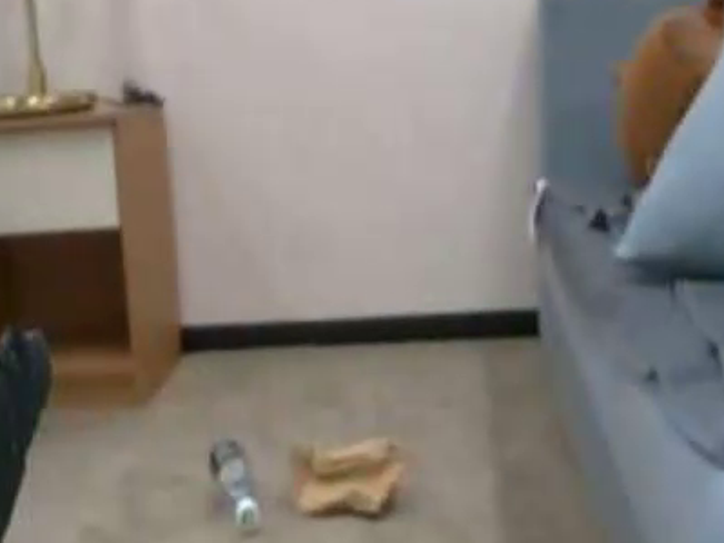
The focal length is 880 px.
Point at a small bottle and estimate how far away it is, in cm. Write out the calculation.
Location: (231, 471)
Endpoints: (221, 440), (247, 532)
Apparent size = sqrt((247 - 221)**2 + (532 - 440)**2) = 96 px
Real size ~ 13.8 cm
Distance from the camera = focal length * real size / apparent size = 880 * 13.8 / 96 = 126.5 cm
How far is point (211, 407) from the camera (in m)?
1.729
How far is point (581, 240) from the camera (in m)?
1.161
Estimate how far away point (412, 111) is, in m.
1.921
